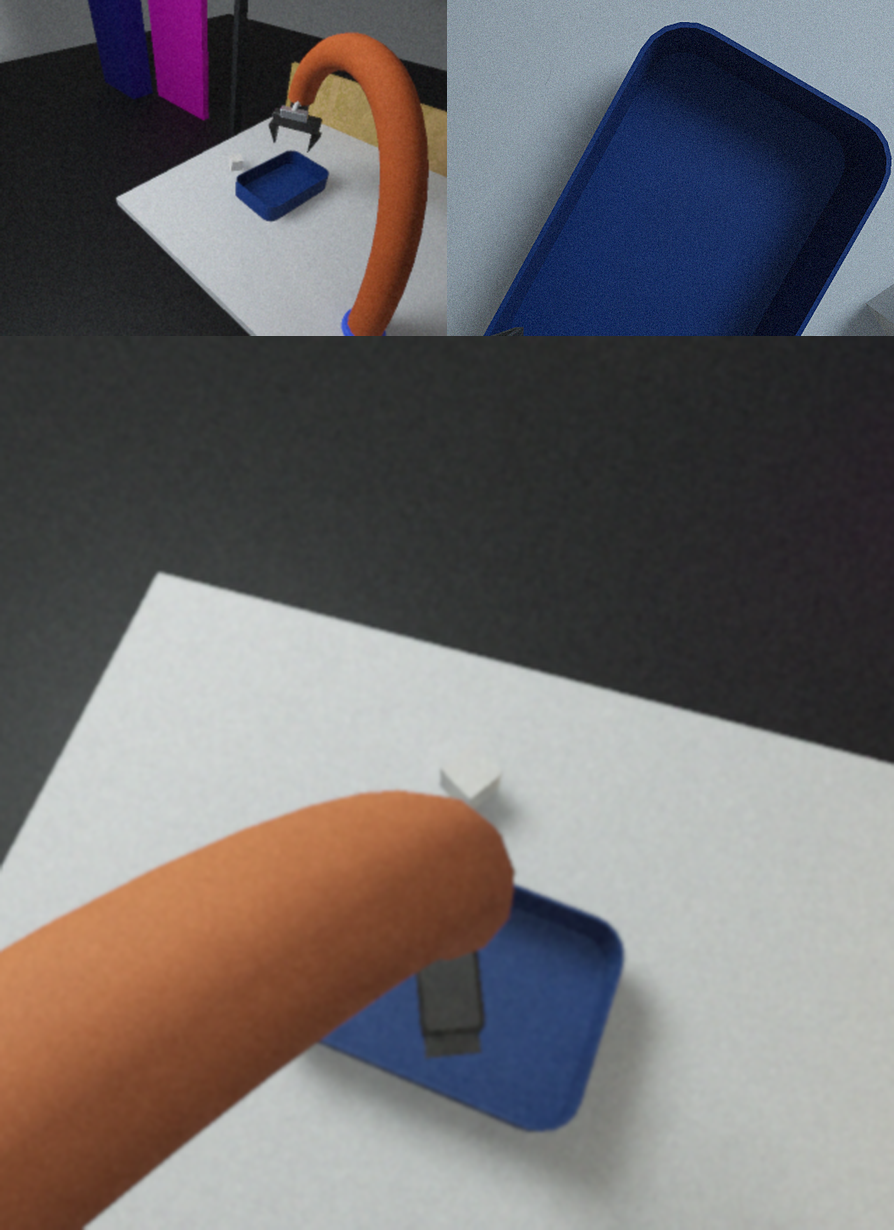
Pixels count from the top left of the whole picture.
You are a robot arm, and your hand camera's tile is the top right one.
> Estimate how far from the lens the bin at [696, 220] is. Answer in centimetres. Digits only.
30.8
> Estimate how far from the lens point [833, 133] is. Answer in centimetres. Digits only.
30.5
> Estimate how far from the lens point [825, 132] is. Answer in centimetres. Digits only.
30.8
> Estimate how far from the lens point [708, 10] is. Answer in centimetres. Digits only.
30.6
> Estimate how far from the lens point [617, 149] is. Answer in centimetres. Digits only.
30.5
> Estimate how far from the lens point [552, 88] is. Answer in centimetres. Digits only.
30.6
